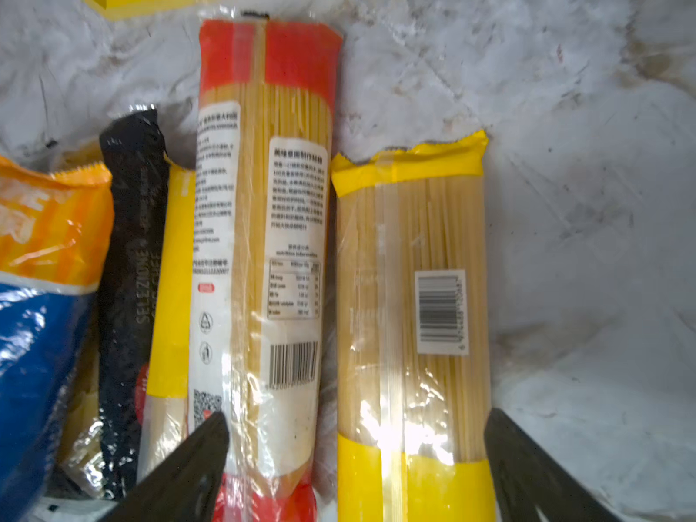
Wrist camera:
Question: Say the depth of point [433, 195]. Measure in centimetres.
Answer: 15

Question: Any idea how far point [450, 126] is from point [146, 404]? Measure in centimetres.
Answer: 25

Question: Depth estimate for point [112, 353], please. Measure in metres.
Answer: 0.19

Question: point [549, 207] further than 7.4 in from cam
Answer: nope

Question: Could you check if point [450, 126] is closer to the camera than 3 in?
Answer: nope

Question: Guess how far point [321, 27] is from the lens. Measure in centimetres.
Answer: 18

